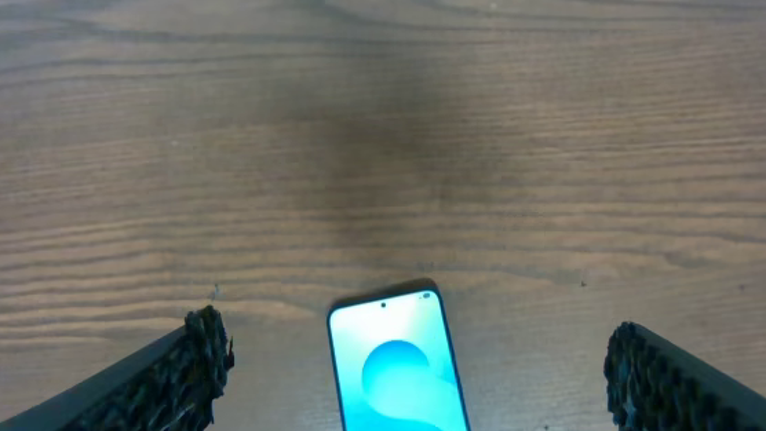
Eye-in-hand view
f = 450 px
How far would the fingers have to move in a straight line to touch the phone seen at (x=400, y=387)?
Around 19.7 cm, I'd say.
